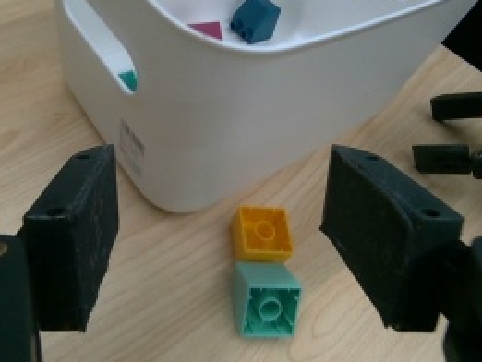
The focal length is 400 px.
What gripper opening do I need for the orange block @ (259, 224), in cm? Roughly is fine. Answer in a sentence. Edge to edge, the orange block @ (259, 224) spans 4 centimeters.
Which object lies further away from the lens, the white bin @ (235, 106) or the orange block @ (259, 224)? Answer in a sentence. Between the white bin @ (235, 106) and the orange block @ (259, 224), the one lying at greater depth is the orange block.
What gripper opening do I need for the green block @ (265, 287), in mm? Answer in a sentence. Measured across, the green block @ (265, 287) comes to 37 millimeters.
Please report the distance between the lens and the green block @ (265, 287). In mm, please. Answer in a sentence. The z-distance from the camera to the green block @ (265, 287) is 217 millimeters.
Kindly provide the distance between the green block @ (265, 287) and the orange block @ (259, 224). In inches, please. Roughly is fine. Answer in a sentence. The straight-line distance between the green block @ (265, 287) and the orange block @ (259, 224) is 2 inches.
